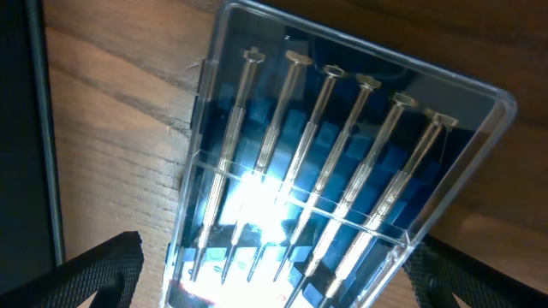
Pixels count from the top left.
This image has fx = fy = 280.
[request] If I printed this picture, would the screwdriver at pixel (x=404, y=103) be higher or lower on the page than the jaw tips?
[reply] Higher.
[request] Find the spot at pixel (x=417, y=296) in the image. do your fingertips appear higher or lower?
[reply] Higher.
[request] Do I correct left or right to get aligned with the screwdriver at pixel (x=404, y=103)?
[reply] Right.
